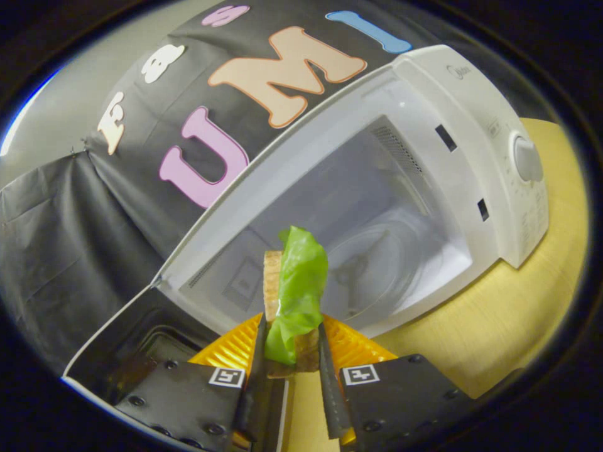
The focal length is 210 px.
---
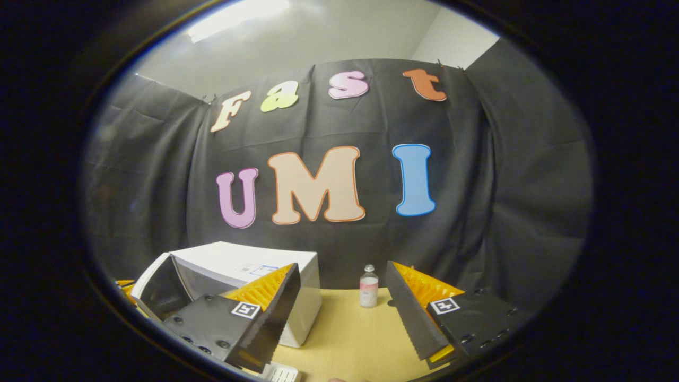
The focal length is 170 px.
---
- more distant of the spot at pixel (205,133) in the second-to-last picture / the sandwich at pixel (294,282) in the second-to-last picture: The spot at pixel (205,133) in the second-to-last picture.
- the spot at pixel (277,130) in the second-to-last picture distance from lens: 17.9 inches.
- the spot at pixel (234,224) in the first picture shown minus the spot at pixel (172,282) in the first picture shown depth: -1.5 inches.
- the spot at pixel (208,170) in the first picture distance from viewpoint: 20.4 inches.
